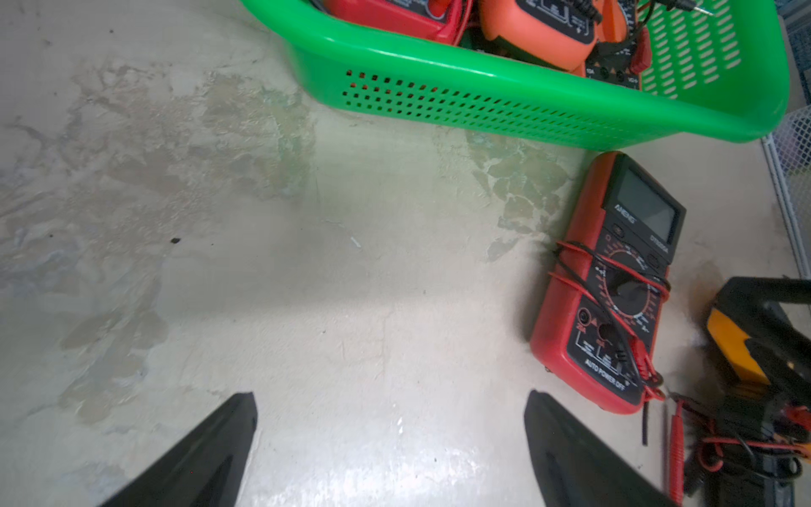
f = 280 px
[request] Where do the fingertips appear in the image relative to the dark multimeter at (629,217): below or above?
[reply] Below.
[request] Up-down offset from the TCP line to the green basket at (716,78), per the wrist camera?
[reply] 97 millimetres up.
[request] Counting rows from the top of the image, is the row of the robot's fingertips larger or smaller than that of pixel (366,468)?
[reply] Smaller.
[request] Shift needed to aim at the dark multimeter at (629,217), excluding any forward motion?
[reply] 192 millimetres right, then 4 millimetres up.
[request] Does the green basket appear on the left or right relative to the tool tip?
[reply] Right.
